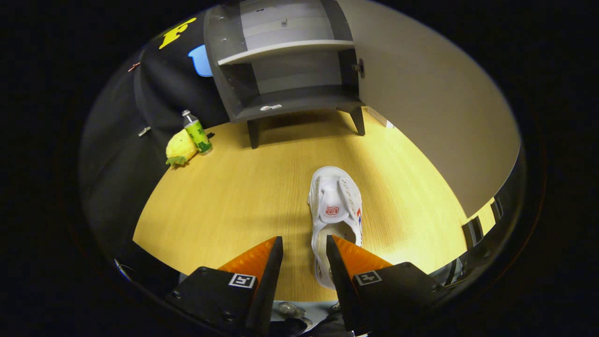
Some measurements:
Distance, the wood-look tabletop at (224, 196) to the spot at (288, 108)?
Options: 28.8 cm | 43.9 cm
28.8 cm
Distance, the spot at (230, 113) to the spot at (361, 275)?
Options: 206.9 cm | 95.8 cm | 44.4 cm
44.4 cm
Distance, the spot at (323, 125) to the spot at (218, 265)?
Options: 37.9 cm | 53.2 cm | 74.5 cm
53.2 cm
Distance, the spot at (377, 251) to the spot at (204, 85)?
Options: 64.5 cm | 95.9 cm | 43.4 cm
95.9 cm
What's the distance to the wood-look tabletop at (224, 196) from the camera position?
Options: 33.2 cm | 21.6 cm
33.2 cm
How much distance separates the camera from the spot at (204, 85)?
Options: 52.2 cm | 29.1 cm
52.2 cm
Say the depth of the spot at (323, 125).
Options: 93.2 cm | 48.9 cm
48.9 cm
